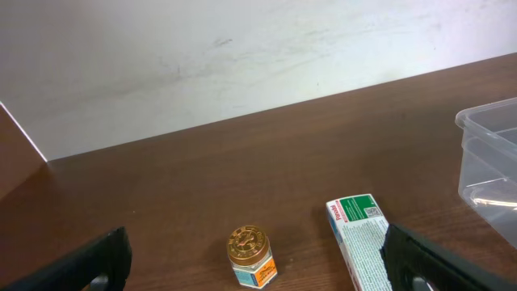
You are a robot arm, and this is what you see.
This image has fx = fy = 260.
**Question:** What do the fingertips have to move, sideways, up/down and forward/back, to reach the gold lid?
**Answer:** Looks like 1.0 centimeters left, 11.3 centimeters down and 10.7 centimeters forward.

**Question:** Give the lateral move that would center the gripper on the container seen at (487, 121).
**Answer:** Maybe 22.7 centimeters right.

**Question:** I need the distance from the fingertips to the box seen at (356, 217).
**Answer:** 20.2 centimeters from the fingertips.

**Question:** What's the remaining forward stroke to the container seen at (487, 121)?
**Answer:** Estimated 17.2 centimeters.

